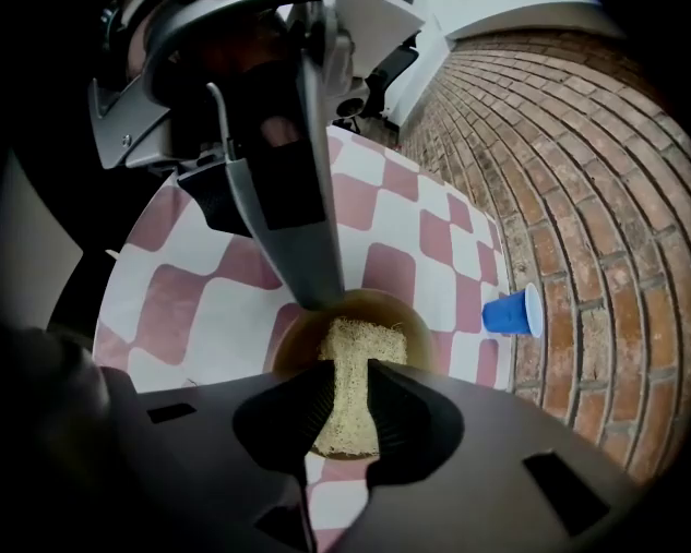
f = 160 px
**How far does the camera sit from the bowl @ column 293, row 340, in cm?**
I'd say 10.8 centimetres.

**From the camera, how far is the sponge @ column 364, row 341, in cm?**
It's 12.2 centimetres away.

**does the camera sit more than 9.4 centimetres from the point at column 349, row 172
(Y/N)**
Y

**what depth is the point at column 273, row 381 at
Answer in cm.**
Depth: 6.5 centimetres.

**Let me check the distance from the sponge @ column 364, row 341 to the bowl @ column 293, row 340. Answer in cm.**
Straight line: 5.3 centimetres.

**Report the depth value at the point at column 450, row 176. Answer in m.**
About 0.566 metres.

